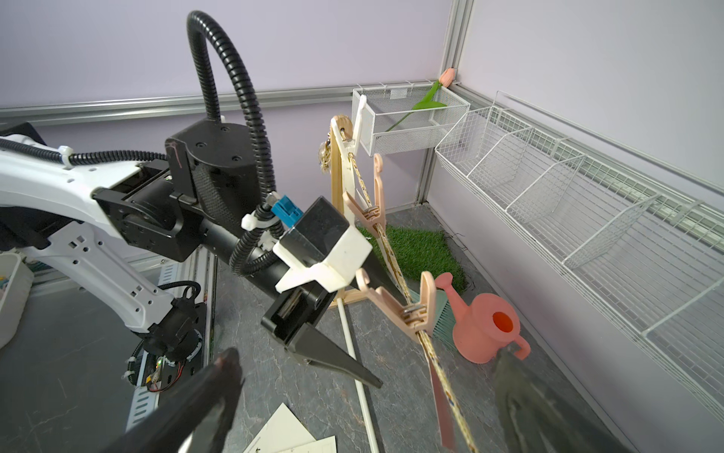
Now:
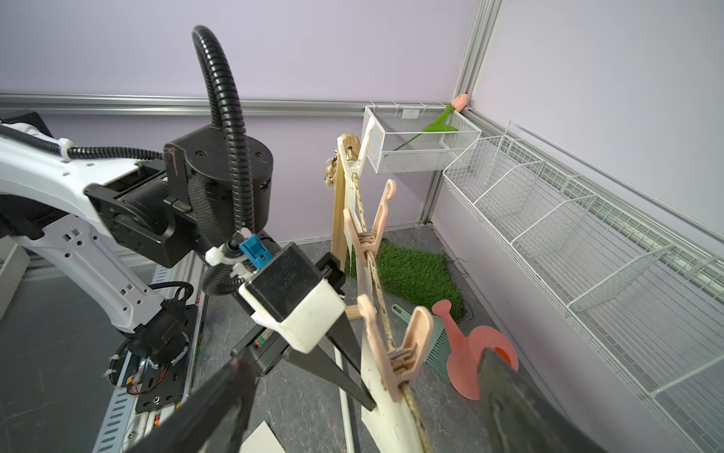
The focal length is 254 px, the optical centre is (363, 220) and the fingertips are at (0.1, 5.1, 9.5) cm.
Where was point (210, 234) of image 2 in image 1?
[221, 219]
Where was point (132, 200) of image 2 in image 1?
[139, 199]
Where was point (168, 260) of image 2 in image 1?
[179, 254]
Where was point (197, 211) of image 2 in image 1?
[205, 198]
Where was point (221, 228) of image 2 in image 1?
[230, 211]
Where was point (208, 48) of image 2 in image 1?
[212, 30]
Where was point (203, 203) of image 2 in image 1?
[210, 190]
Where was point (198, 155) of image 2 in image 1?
[199, 146]
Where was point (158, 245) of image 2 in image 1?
[169, 240]
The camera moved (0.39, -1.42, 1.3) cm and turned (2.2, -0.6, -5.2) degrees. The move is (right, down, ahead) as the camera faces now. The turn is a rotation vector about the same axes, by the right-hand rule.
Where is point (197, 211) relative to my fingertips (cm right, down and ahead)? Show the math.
Same point in image 1: (205, 198)
Lens distortion: small, but non-square pixels can throw off triangulation
Depth: about 16.3 cm
Right of the camera = (x - centre x) * depth / focal length = (197 - 363) * 16.3 / 254 = -10.7 cm
Down from the camera = (y - centre y) * depth / focal length = (211 - 220) * 16.3 / 254 = -0.6 cm
From the fingertips = (right, down, depth) - fingertips = (-10.7, -0.6, 16.3) - (0.1, 5.1, 9.5) = (-10.8, -5.7, 6.8) cm
Between the fingers? no
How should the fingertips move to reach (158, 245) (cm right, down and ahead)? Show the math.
Same point in image 1: (169, 240)
Lens distortion: small, but non-square pixels can throw off triangulation
Depth: about 20.0 cm
Right of the camera = (x - centre x) * depth / focal length = (158 - 363) * 20.0 / 254 = -16.1 cm
Down from the camera = (y - centre y) * depth / focal length = (245 - 220) * 20.0 / 254 = 2.0 cm
From the fingertips = (right, down, depth) - fingertips = (-16.1, 2.0, 20.0) - (0.1, 5.1, 9.5) = (-16.2, -3.1, 10.5) cm
Between the fingers? no
